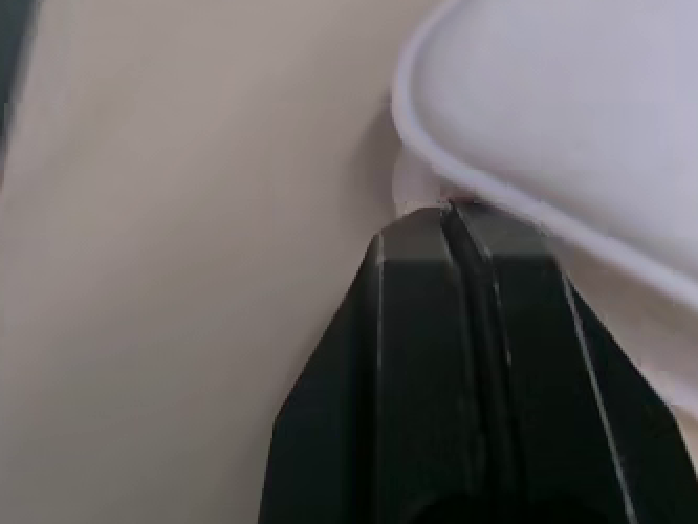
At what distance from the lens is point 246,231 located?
0.114 metres

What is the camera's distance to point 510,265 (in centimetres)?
7.1

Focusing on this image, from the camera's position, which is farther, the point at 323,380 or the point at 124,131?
the point at 124,131

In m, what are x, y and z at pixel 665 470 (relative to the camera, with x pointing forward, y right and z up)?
(0.059, 0.023, -0.015)

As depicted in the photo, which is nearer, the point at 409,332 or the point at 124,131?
the point at 409,332

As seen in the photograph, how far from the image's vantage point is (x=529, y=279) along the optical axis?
0.228 feet

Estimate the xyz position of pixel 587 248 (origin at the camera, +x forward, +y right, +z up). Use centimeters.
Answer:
(8.6, 2.5, 0.1)

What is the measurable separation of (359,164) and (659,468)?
0.219 feet

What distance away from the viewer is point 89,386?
104 mm

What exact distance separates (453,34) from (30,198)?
6.3cm

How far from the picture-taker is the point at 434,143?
0.307ft

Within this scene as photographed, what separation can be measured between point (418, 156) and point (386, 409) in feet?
0.139

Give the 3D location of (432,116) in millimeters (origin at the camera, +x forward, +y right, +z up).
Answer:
(94, 10, 17)

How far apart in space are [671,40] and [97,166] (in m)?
0.080

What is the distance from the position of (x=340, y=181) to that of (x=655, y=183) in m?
0.044

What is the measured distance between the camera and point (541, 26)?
9.8cm

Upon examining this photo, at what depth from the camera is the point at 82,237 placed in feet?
0.376

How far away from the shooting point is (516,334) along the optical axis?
0.065 meters

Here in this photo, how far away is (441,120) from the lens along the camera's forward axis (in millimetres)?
94

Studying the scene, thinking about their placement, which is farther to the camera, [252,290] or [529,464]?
[252,290]

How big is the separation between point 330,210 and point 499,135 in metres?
0.030
